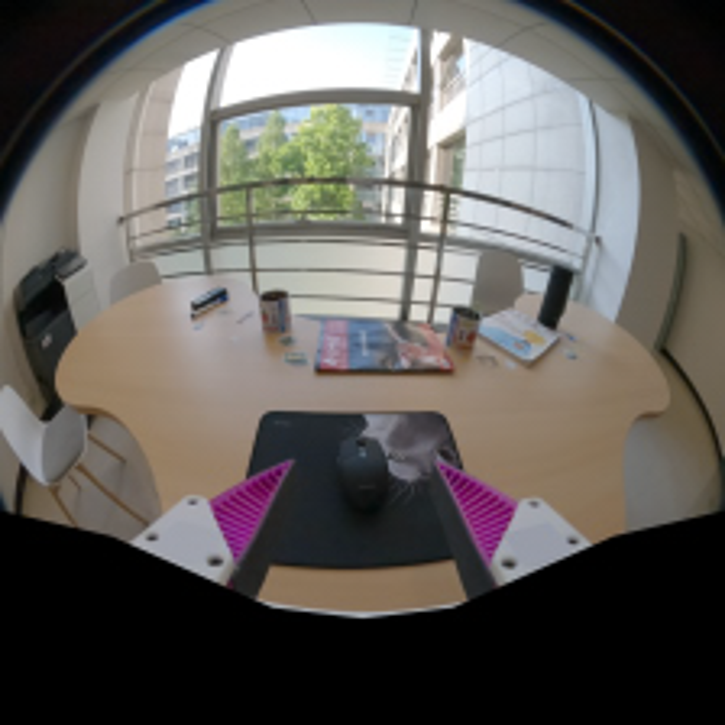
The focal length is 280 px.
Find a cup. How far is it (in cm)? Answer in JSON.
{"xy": [464, 328], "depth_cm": 59.6}
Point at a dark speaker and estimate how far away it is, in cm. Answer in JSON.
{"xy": [555, 296], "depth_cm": 72.6}
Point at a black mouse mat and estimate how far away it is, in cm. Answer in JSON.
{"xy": [341, 487], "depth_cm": 33.0}
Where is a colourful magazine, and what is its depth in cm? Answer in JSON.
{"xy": [383, 344], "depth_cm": 62.1}
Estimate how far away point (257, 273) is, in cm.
188.6
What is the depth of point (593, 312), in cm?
100.5
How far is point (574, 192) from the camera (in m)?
1.587
